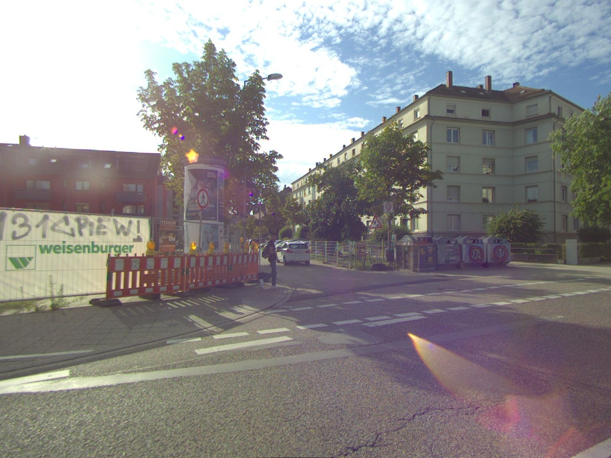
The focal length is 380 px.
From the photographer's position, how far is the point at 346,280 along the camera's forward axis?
44.3 feet

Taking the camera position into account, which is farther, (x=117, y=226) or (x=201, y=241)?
(x=201, y=241)

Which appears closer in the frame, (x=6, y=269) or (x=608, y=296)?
(x=6, y=269)

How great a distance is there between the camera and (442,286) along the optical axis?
11.2 m

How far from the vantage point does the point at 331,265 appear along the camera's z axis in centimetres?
2204

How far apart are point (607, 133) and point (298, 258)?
22422mm

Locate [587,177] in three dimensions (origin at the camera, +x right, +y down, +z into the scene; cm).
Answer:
(2070, -365, 2814)

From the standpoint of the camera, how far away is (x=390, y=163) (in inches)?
862

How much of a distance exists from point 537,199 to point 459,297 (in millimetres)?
37558

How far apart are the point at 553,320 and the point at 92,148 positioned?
59714 mm

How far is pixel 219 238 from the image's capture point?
13.0m

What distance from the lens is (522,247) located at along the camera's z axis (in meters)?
24.3

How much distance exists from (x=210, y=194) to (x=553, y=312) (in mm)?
9901

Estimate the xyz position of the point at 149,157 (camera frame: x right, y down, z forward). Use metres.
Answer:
(-22.50, -9.94, 53.94)

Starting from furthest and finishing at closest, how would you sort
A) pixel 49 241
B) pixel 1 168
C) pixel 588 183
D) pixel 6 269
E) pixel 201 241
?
pixel 1 168
pixel 588 183
pixel 201 241
pixel 49 241
pixel 6 269

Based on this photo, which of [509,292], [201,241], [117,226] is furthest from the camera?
[201,241]

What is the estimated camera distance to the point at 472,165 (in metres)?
41.1

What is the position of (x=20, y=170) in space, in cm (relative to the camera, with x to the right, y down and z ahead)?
(-3572, -706, 4631)

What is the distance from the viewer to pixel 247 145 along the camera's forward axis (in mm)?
14477

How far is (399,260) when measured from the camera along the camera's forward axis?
20.5 m

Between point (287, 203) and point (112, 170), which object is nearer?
point (287, 203)

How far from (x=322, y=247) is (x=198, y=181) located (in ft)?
53.5

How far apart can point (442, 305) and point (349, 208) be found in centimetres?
1860
